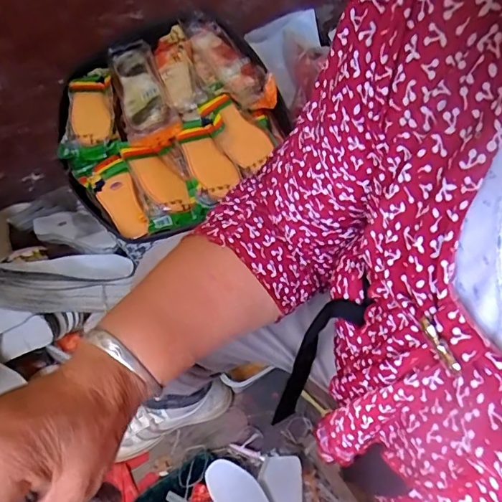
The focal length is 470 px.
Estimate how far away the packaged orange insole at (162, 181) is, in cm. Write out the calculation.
Edges: (148, 145), (180, 228)
Actual span ≈ 13.3 cm
Span in pixels = √((180 − 148)² + (228 − 145)²) = 89 px
Depth = focal length × actual span / span in pixels = 470 × 13.3 / 89 = 70.2 cm
